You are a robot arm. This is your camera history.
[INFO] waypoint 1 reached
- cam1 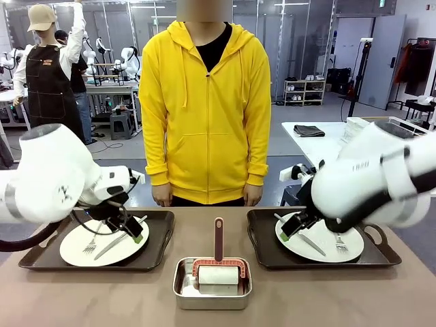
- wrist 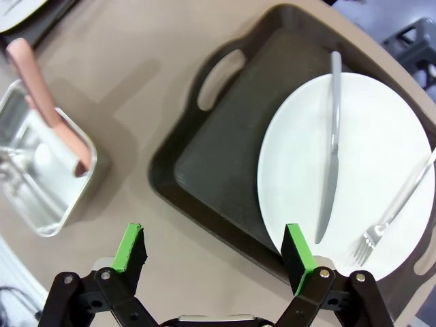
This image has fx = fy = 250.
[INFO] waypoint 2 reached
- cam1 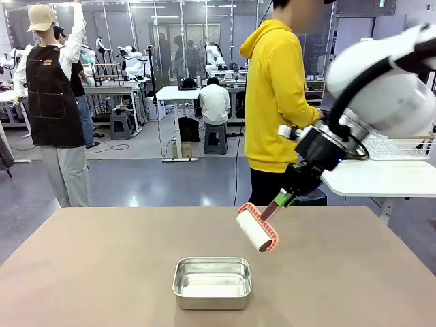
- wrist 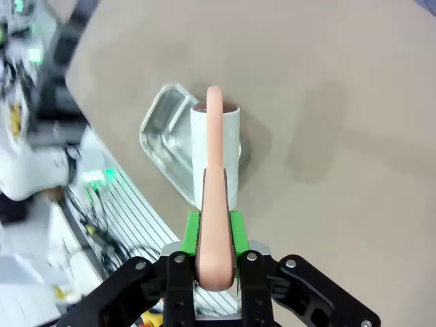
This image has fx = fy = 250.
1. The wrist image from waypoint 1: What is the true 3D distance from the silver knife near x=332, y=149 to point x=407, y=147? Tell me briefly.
0.120 m or so.
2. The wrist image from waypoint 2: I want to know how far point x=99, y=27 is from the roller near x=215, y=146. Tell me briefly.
About 0.675 m apart.
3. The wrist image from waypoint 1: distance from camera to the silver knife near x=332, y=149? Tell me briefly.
The silver knife near x=332, y=149 sits about 0.264 m away.
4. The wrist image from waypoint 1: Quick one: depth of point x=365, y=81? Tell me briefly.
0.254 m or so.
